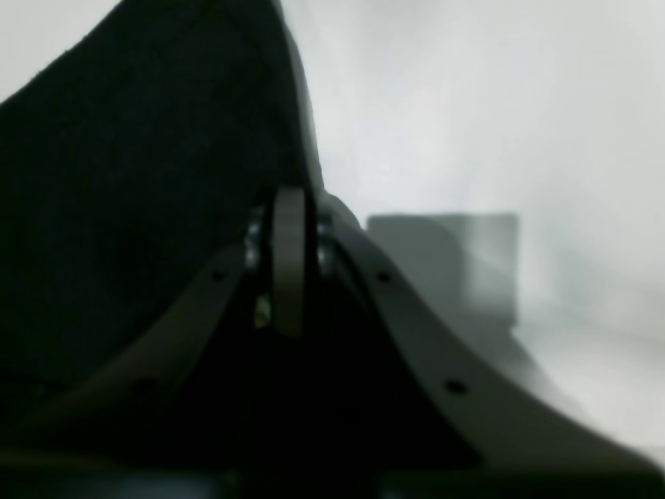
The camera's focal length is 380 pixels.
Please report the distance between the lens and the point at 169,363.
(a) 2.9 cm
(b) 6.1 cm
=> b
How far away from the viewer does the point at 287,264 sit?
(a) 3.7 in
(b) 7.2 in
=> a
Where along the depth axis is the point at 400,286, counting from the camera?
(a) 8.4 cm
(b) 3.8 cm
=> a
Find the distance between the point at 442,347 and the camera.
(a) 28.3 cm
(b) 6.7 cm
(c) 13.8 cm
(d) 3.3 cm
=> b
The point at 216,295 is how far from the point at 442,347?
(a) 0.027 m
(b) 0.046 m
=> b
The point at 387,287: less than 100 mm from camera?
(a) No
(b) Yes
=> b
